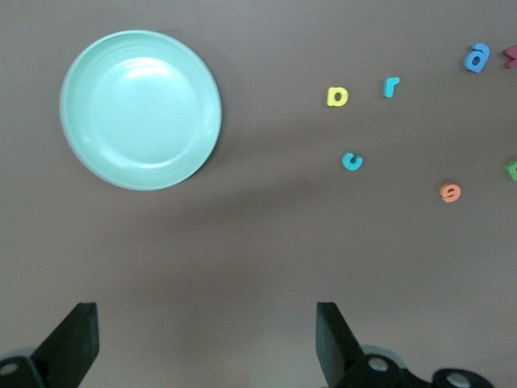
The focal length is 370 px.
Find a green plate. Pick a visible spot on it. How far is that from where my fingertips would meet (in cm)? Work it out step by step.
Where the fingertips would meet: at (208, 310), depth ≈ 16.4 cm
Green plate: at (142, 111), depth ≈ 48.1 cm
Ahead = object depth - fingertip depth = 48.1 - 16.4 = 31.7 cm
Right of the fingertips ≈ -10.5 cm
Down from the fingertips ≈ -13.9 cm
Straight-line distance = sqrt(ahead^2 + right^2 + down^2) = sqrt(31.7^2 + (-10.5)^2 + (-13.9)^2) = 36.2 cm
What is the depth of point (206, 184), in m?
0.514
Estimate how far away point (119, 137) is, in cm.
48.9
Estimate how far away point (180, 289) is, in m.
0.556
